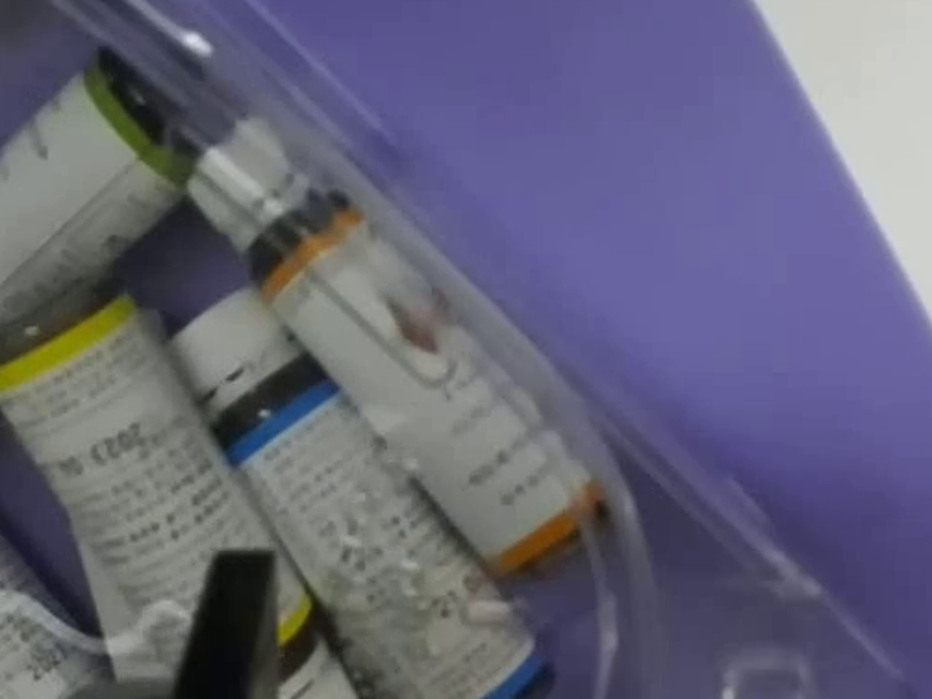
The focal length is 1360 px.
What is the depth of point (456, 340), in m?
0.194
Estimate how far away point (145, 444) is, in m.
0.193
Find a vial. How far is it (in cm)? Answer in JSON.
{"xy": [351, 295], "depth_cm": 19.6}
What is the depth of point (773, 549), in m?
0.208
